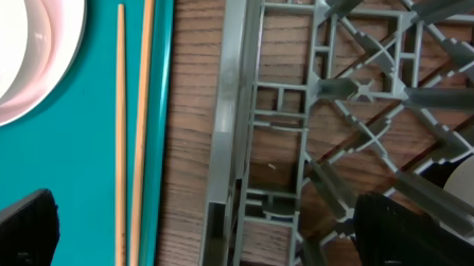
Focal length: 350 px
quick check: gripper to the left of the dish rack at pixel (417, 22)?
=> Yes
Will the fingertips go beyond the dish rack at pixel (417, 22) if the gripper is pushed forward 0.07 meters?
=> No
